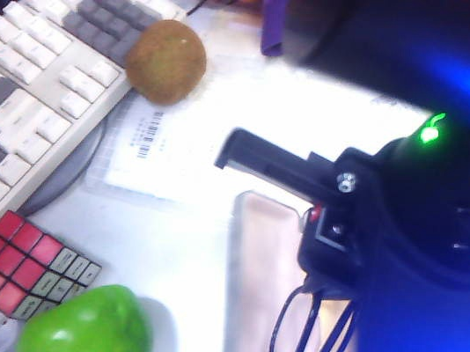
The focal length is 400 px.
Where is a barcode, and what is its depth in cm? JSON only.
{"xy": [144, 145], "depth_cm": 35.7}
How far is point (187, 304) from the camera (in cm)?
31.0
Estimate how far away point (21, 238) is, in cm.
28.1
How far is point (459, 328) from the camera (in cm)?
13.3
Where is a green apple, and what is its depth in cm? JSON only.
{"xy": [84, 351], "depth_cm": 23.2}
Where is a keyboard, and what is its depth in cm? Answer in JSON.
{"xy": [50, 75], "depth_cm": 35.3}
